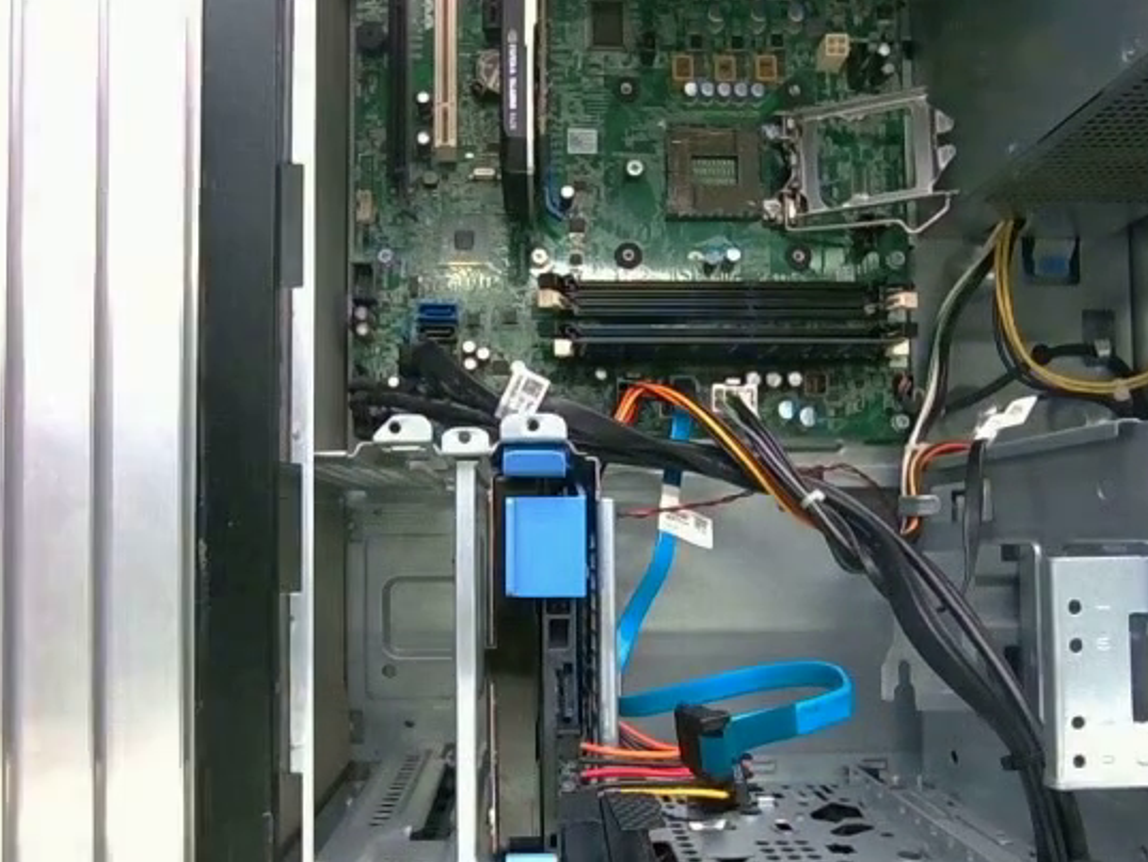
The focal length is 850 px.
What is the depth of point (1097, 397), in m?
0.327
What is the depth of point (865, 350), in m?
0.353
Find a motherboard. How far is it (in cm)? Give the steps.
Position in the image: (592, 195)
Edges: (352, 210), (911, 215)
Span in the image = sqrt((911 - 352)^2 + (215 - 210)^2) = 559 px
True span ≈ 23.8 cm
Depth = focal length * true span / span in the image = 850 * 23.8 / 559 = 36.2 cm
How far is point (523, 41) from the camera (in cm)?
30.0
